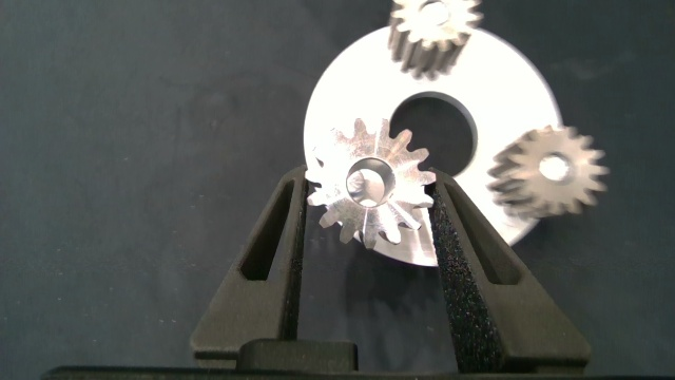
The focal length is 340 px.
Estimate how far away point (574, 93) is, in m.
0.202
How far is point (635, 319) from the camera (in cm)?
18.3
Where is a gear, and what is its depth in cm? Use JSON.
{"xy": [385, 181], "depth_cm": 11.3}
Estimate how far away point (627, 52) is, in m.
0.206
